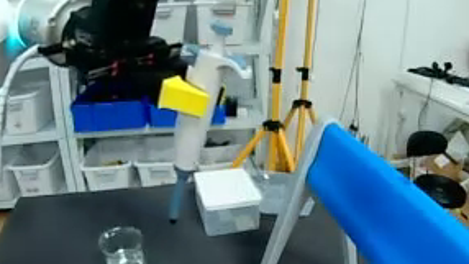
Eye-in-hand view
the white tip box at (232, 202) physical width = 11 cm
